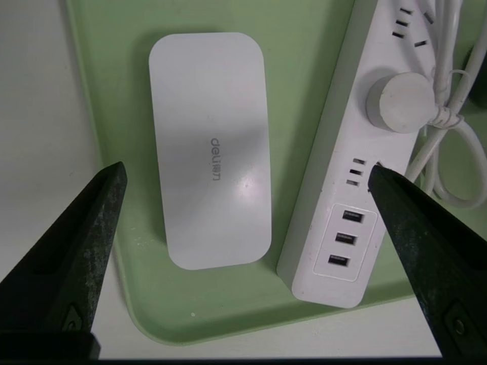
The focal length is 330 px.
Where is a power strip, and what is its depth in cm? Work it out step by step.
Location: (336, 229)
Opposite edges: (316, 135), (408, 162)
Apparent span = √((408 − 316)² + (162 − 135)²) = 96 px
True span ≈ 5.5 cm
Distance from the camera = focal length × true span ÷ apparent span = 330 × 5.5 ÷ 96 = 18.9 cm
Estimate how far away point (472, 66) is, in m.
0.182
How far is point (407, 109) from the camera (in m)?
0.169
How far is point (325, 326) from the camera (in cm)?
24.0
